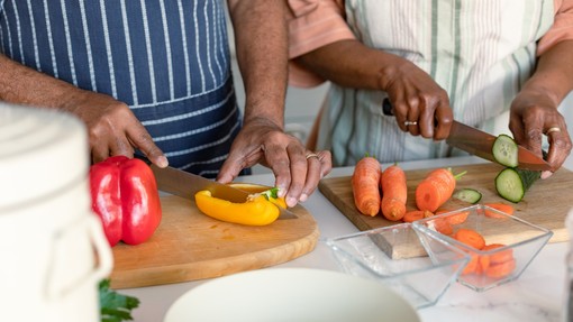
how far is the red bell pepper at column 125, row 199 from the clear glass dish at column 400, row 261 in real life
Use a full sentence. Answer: A straight line from the clear glass dish at column 400, row 261 to the red bell pepper at column 125, row 199 would be 0.35 m long.
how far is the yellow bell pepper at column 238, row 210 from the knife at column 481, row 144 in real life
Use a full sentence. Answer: A straight line from the knife at column 481, row 144 to the yellow bell pepper at column 238, row 210 would be 0.45 m long.
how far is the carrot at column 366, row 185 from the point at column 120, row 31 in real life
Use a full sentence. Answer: A straight line from the point at column 120, row 31 to the carrot at column 366, row 185 would be 0.43 m long.
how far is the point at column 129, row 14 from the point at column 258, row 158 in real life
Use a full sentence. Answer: A straight line from the point at column 258, row 158 to the point at column 129, row 14 would be 0.28 m long.
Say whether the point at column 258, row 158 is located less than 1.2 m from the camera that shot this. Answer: No
